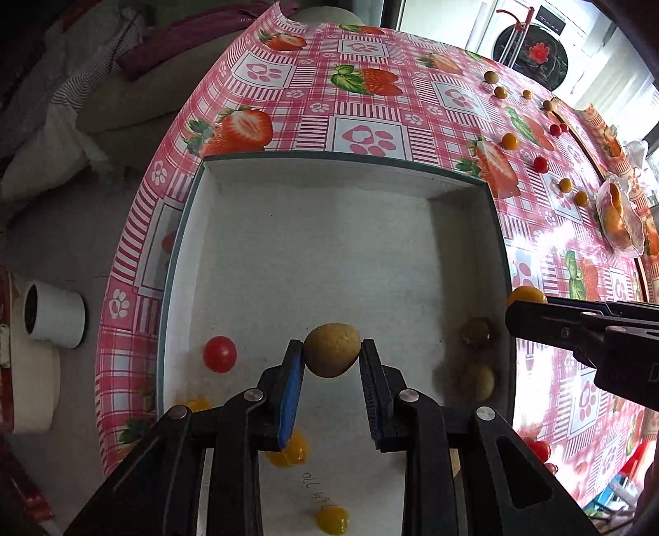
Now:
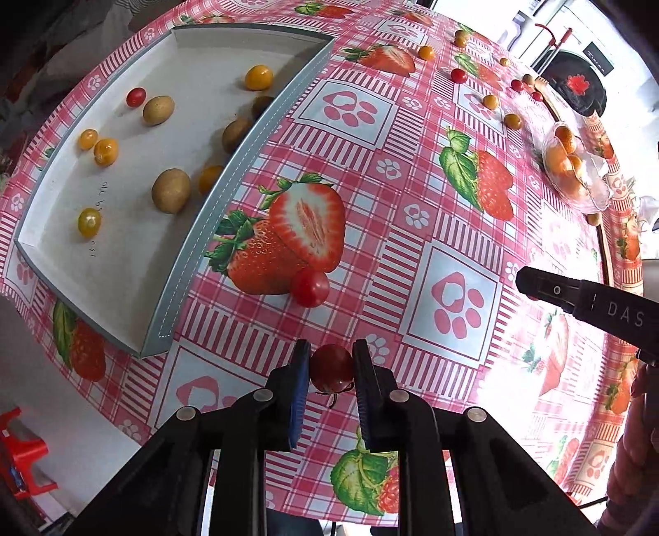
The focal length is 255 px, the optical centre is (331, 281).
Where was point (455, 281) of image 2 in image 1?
[586, 387]
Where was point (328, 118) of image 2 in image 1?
hidden
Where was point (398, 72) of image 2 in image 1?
[512, 191]
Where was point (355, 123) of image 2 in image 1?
hidden
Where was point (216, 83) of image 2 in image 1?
[376, 286]
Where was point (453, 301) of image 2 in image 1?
[585, 399]
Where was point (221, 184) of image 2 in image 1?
hidden
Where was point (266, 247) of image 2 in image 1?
hidden
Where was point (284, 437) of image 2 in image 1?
on the gripper
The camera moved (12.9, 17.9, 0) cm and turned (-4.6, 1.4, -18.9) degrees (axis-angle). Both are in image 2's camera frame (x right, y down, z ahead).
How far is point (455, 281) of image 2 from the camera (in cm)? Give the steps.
In image 1: (586, 387)
Lens distortion: too large to triangulate
Depth ≈ 16.2 cm
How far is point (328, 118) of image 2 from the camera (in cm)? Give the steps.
In image 1: hidden, so can't triangulate
Depth ≈ 17.1 cm
